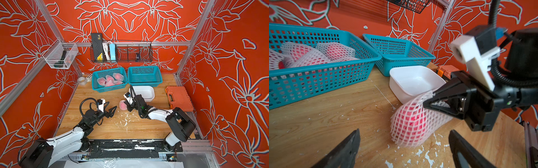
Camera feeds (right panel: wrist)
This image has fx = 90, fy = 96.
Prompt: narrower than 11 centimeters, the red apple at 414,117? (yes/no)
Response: Yes.

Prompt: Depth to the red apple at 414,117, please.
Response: Approximately 172 millimeters.

